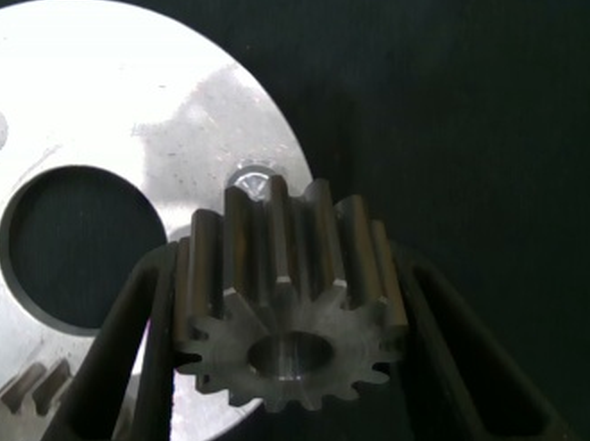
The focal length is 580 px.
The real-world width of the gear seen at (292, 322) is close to 37 mm.
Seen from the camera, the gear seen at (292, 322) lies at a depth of 95 mm.
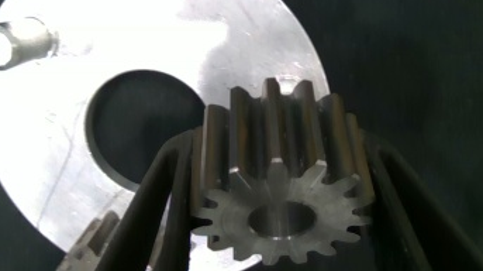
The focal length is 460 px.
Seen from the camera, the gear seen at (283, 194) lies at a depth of 97 mm.
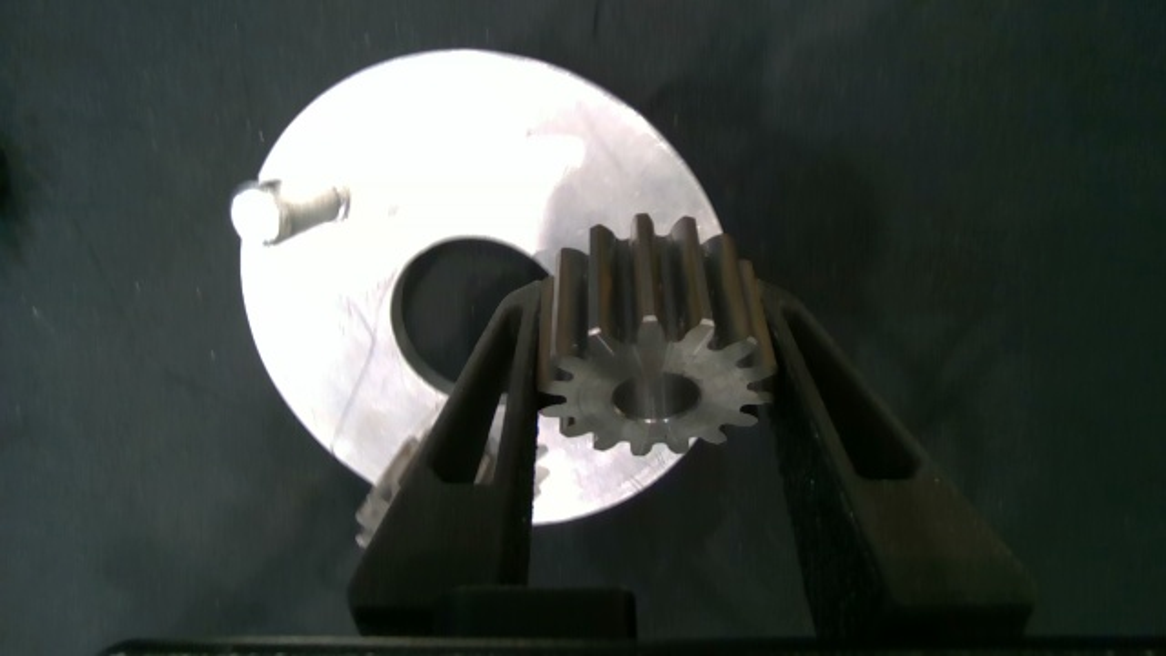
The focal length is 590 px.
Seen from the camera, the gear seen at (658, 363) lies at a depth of 96 mm.
